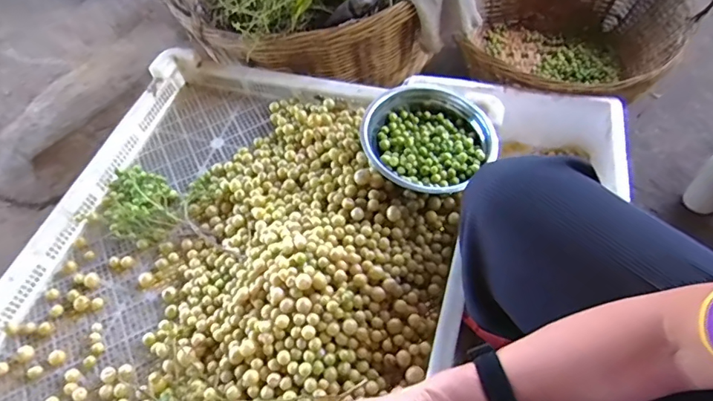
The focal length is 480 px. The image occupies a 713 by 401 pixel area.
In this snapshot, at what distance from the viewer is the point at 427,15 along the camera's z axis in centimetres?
78.3

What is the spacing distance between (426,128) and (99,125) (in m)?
0.868

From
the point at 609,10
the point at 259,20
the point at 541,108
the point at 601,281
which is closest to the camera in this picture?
the point at 601,281

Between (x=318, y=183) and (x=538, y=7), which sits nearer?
(x=318, y=183)

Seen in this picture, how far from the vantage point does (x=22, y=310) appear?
25.30 inches

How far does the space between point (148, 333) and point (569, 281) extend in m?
0.502

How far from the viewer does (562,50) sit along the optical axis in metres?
1.101

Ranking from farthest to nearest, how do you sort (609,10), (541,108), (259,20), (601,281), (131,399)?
1. (609,10)
2. (541,108)
3. (259,20)
4. (131,399)
5. (601,281)

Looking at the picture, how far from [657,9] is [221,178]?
3.111 ft

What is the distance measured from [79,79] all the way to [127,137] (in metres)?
0.665

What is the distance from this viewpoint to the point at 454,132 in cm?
66.9

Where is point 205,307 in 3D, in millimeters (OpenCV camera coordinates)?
(-190, 134, 620)

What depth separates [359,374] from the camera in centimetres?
53.3

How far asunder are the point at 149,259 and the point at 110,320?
0.091 m

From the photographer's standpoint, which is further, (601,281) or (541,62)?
(541,62)

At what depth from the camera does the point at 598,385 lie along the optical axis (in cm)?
38.3

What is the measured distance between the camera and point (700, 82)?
3.278ft

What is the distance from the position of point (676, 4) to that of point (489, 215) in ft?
2.655

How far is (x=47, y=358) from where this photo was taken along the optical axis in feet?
2.008

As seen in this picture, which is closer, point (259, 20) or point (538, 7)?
point (259, 20)

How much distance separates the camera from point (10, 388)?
60.4 cm

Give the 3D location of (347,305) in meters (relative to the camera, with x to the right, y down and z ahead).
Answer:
(-0.009, 0.120, 0.556)

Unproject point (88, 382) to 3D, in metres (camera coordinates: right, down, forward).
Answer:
(-0.321, 0.217, 0.601)
